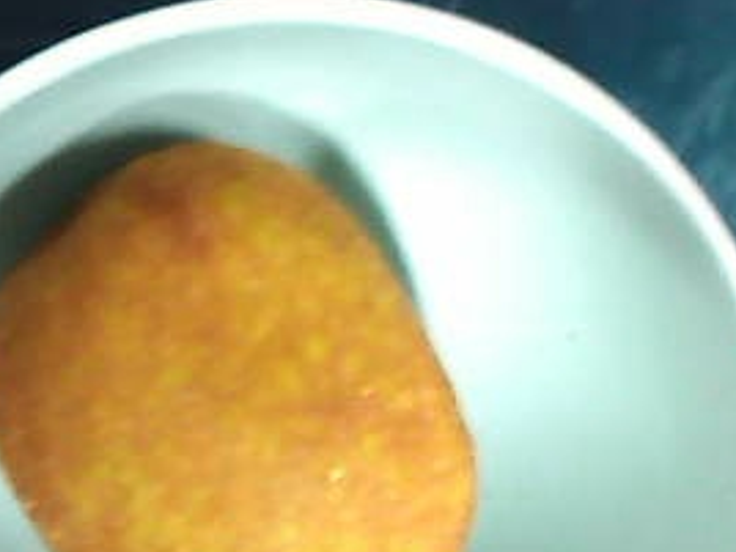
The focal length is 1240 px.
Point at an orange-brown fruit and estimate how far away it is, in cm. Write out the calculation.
Pixel: (226, 416)
Opposite edges: (45, 538), (410, 303)
Size in pixels = sqrt((410 - 45)^2 + (538 - 303)^2) = 434 px
Real size ≈ 5.2 cm
Depth = focal length * real size / size in pixels = 1240 * 5.2 / 434 = 14.9 cm
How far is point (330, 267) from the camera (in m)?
0.151
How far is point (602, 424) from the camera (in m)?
0.174
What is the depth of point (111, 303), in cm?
14.3
